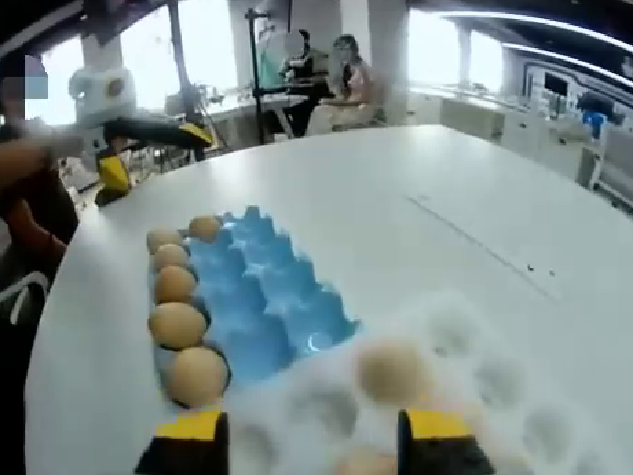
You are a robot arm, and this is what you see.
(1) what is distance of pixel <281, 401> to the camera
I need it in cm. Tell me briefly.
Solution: 14.6 cm from the camera.
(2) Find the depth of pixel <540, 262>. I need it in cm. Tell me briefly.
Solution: Estimated at 28.5 cm.
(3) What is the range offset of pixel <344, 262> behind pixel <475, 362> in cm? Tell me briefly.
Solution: Approximately 13.8 cm.
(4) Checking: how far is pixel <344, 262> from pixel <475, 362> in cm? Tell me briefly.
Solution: About 16.9 cm apart.
